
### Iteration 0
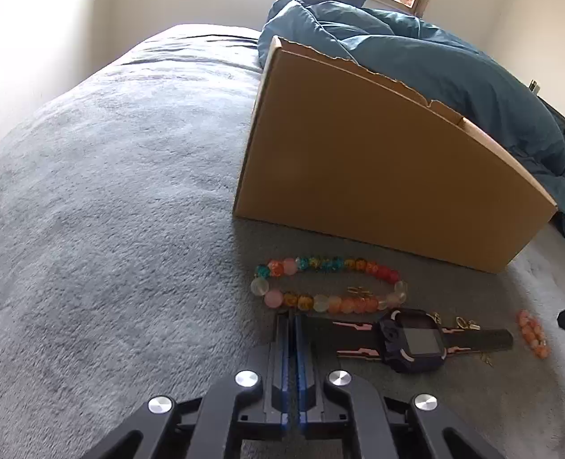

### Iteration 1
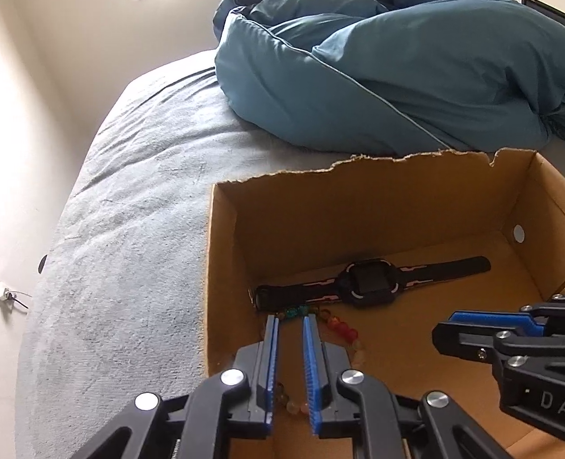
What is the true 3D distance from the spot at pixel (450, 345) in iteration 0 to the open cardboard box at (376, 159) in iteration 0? 13.1 centimeters
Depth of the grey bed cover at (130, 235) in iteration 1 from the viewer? 30.8 centimeters
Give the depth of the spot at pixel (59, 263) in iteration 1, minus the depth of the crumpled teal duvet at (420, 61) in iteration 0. -10.6 centimeters
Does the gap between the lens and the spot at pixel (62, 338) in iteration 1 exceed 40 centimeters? no
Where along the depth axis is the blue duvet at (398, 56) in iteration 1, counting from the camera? 28.2 centimeters
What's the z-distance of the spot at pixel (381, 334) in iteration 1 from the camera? 19.6 centimeters
